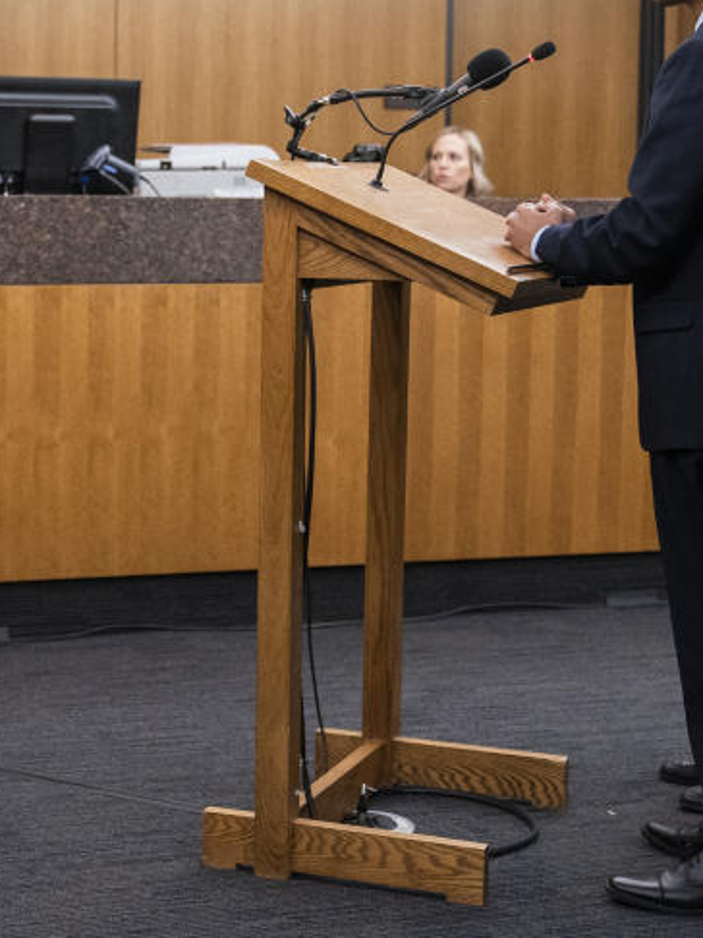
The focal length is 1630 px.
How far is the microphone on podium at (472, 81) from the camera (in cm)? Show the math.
Opposite edges: (372, 182), (551, 41)
True span: about 33.8 cm
Span in the image = sqrt((551 - 372)^2 + (182 - 41)^2) = 228 px
Distance = focal length * true span / span in the image = 1630 * 33.8 / 228 = 241.6 cm
